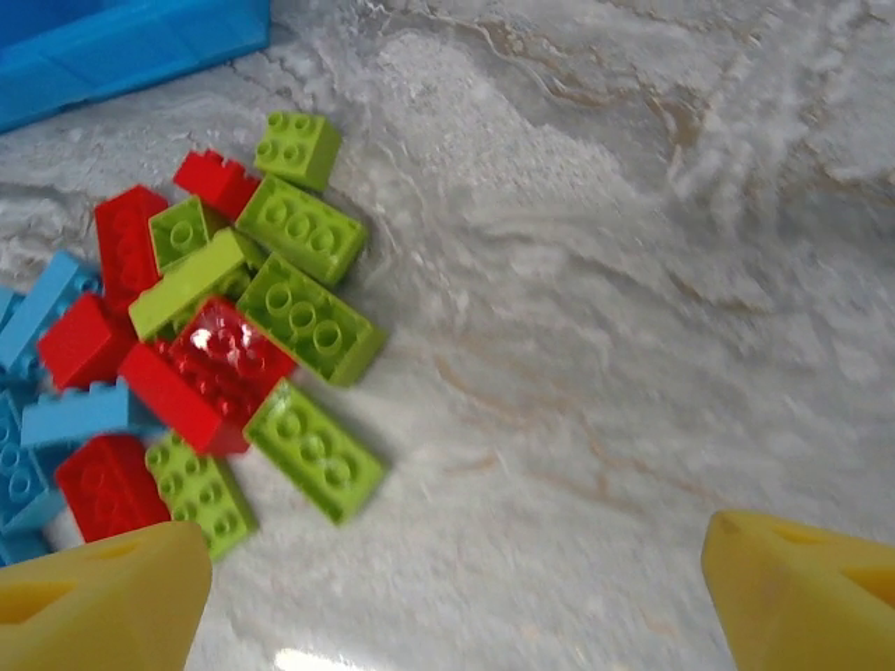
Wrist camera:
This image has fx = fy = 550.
What's the approach-axis offset to the green brick at (316, 449) from the fingertips in inches?
Answer: The green brick at (316, 449): 5.0 inches.
is the blue bricks on the gripper's right side
Answer: no
How far do I shift left or right to line up with the green brick at (316, 449) in inches?
Answer: 2.3 inches to the left, approximately.
is the red brick at (210, 371) left of the jaws
Answer: yes
4 inches forward along the gripper axis — would that still leave it short of the blue bricks?
Answer: yes
